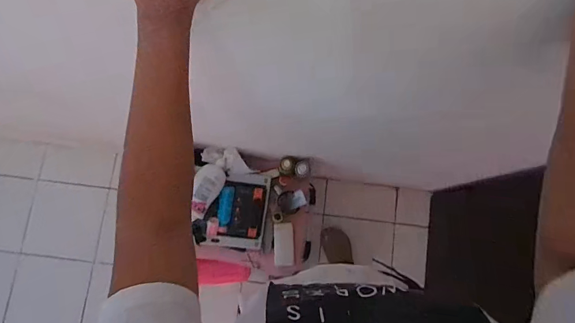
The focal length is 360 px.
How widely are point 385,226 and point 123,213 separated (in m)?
1.405

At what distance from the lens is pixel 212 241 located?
48.35 inches

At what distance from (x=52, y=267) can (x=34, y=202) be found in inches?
13.66

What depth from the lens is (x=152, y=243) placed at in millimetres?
357

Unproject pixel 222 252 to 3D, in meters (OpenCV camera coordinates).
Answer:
(-0.233, 0.326, 1.300)

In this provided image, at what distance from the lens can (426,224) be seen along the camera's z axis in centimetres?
160.6

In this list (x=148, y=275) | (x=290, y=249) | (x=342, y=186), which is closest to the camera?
(x=148, y=275)

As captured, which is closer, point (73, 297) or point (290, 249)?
point (290, 249)

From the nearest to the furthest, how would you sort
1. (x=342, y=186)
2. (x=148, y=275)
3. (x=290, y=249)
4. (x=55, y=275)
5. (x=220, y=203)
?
(x=148, y=275), (x=220, y=203), (x=290, y=249), (x=342, y=186), (x=55, y=275)

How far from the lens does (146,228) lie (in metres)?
0.357

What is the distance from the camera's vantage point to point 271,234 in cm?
128.9

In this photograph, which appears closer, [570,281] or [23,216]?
[570,281]

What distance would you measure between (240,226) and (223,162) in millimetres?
224

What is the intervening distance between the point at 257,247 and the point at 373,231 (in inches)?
23.25

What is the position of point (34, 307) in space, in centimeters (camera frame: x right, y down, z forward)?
(-118.8, 68.4, 170.2)

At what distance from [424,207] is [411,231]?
0.393 ft

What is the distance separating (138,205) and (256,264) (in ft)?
3.297

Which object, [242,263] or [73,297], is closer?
[242,263]

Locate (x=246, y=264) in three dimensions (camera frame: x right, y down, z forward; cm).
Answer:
(-15.6, 39.5, 139.2)

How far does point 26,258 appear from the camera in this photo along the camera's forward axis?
165.1cm

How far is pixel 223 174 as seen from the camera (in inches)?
46.53

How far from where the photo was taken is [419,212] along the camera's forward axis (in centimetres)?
162.0

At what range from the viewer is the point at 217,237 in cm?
122.6
